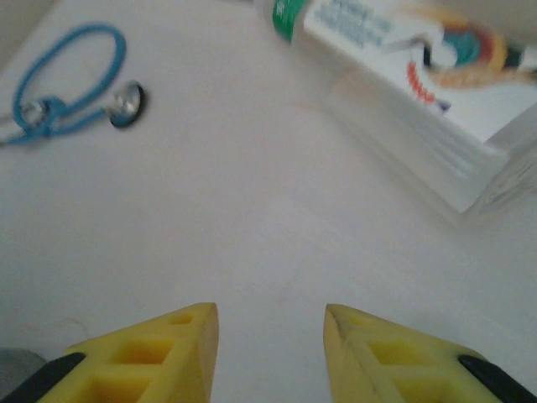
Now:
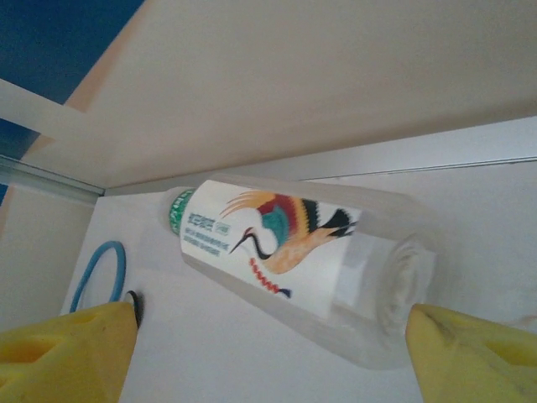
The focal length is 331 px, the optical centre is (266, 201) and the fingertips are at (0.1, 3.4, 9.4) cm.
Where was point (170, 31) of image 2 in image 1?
out of view
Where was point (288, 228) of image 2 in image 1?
[477, 55]
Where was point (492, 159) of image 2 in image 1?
out of view
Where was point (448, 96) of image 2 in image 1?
out of view
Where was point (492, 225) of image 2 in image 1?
out of view
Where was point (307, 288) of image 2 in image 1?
[475, 110]
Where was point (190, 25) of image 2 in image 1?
out of view
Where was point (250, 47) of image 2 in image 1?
out of view
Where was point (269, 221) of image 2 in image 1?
[454, 40]
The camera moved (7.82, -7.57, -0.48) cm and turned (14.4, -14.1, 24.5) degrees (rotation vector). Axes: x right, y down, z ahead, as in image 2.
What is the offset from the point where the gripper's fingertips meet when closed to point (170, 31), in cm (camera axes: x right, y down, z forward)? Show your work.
In image 1: out of view, so can't triangulate
Depth ≈ 15.4 cm
Right of the camera = (x − centre x) × depth ÷ focal length = (170 − 266) × 15.4 ÷ 331 = -4.5 cm
Down from the camera = (y − centre y) × depth ÷ focal length = (31 − 201) × 15.4 ÷ 331 = -7.9 cm
Offset = (right, down, depth) − fingertips = (-4.5, -7.9, 15.4) − (0.1, 3.4, 9.4) = (-4.6, -11.3, 6.0) cm
Would closing now pinch that exact spot? no
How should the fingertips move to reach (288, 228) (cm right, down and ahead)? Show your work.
In image 1: (477, 55)
Lens distortion: small
Corrected for the turn = (477, 55) rotated by (-14.4, 14.1, -24.5) degrees = (503, 34)
Disparity in x = 503 − 288 = 215 px
Pixels from centre = 503 − 266 = 237 px
Depth = (focal length × move right − pixels from centre × move ahead) ÷ disparity = (331 × 7.82 − 237 × (-0.48)) ÷ 215 = (2588.42 − (-113.76)) ÷ 215 = 2702.18 ÷ 215 = 12.6 cm
Right of the camera = (x − centre x) × depth ÷ focal length = (288 − 266) × 12.6 ÷ 331 = 0.8 cm
Down from the camera = (y − centre y) × depth ÷ focal length = (228 − 201) × 12.6 ÷ 331 = 1.0 cm
Offset = (right, down, depth) − fingertips = (0.8, 1.0, 12.6) − (0.1, 3.4, 9.4) = (0.7, -2.4, 3.2) cm
Would closing now pinch that exact spot? no
